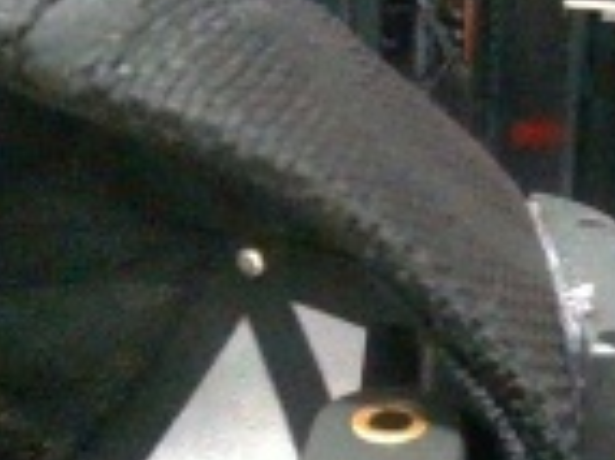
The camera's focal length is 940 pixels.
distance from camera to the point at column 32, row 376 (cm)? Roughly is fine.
17cm
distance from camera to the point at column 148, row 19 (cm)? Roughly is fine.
7cm
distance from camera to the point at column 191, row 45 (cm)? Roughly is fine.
7cm
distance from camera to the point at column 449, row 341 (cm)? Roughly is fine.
7cm
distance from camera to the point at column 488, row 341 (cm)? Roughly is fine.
7cm
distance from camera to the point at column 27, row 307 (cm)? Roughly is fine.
17cm
